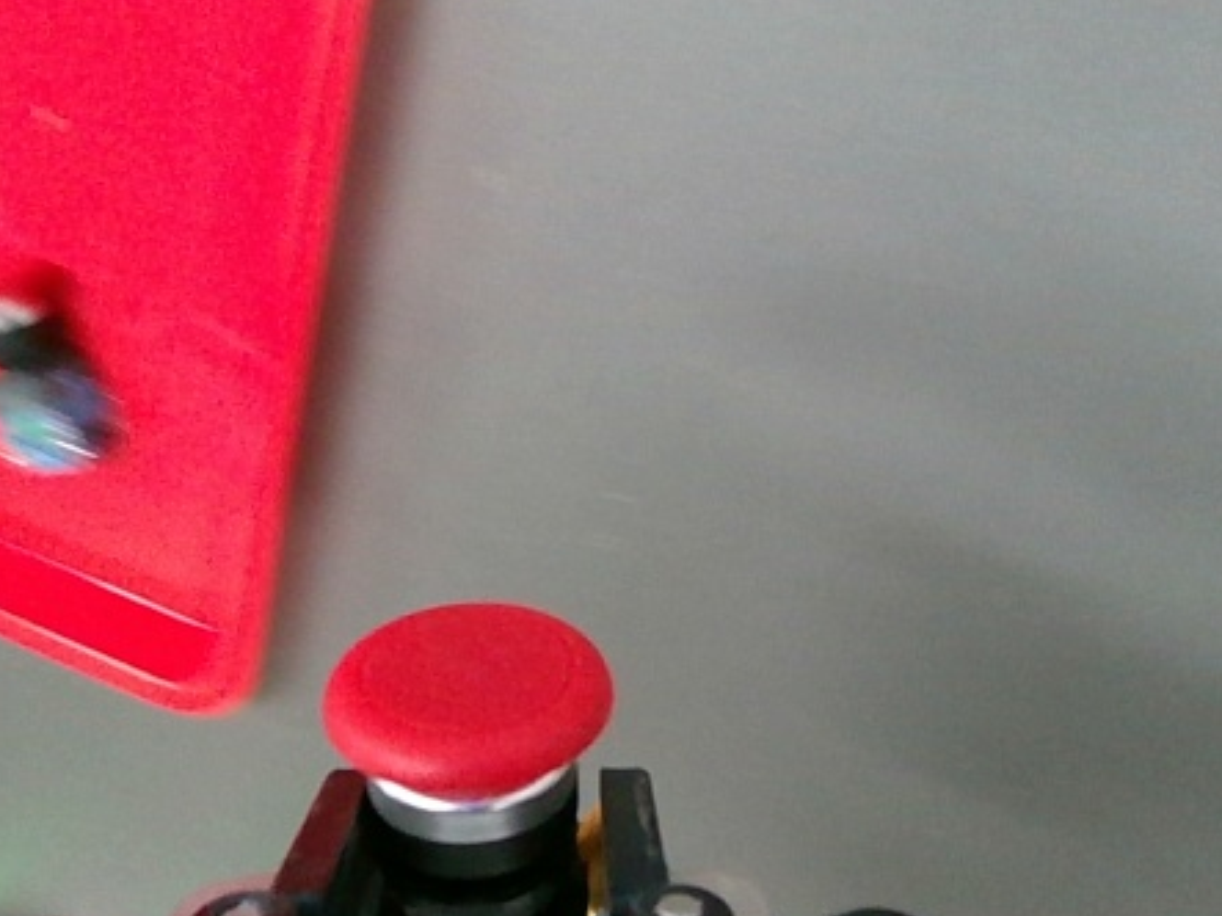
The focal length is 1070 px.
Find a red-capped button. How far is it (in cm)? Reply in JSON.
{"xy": [459, 702], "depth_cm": 13.8}
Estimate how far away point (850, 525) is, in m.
0.359
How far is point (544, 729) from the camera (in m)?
0.134
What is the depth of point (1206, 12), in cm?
27.4
